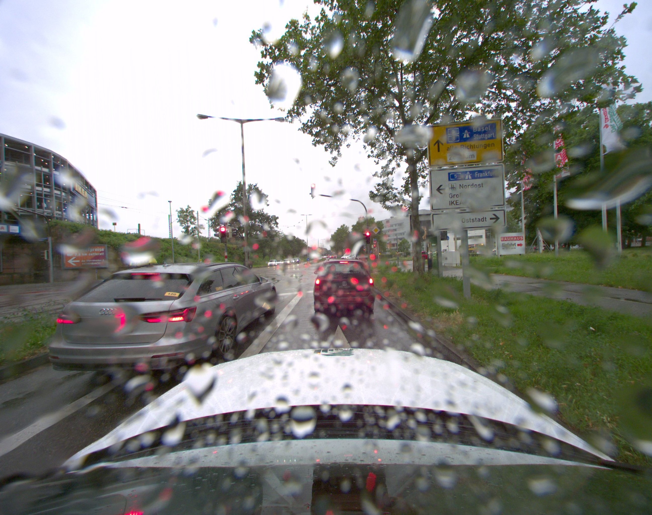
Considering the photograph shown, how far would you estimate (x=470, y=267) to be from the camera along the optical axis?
19.0 m

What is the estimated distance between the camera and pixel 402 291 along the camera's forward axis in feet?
27.2

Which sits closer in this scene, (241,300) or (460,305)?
(460,305)

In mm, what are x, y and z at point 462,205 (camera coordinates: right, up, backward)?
(3629, 1376, -6709)

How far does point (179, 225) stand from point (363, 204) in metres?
42.4

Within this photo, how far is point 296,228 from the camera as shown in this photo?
1990 inches

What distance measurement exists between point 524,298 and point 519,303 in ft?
1.51

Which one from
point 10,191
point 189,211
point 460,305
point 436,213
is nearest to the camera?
point 460,305

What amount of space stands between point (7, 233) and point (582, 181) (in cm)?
6536

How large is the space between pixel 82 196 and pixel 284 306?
316ft

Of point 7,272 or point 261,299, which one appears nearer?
point 261,299

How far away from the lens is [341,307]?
6.14 m

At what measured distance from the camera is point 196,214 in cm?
4085

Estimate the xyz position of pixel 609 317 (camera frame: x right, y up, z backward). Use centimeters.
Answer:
(502, -109, -439)

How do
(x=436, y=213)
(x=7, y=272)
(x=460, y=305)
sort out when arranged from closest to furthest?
(x=460, y=305) → (x=436, y=213) → (x=7, y=272)

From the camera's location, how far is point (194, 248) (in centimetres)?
5000

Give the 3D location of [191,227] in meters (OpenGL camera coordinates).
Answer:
(-26.43, 5.35, -46.41)

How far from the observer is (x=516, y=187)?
20.7ft

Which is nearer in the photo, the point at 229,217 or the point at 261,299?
the point at 261,299

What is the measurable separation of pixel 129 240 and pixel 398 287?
41615 millimetres

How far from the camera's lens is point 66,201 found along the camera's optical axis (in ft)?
203

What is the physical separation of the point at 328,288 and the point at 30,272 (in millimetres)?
39244

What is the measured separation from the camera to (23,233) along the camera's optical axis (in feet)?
87.0
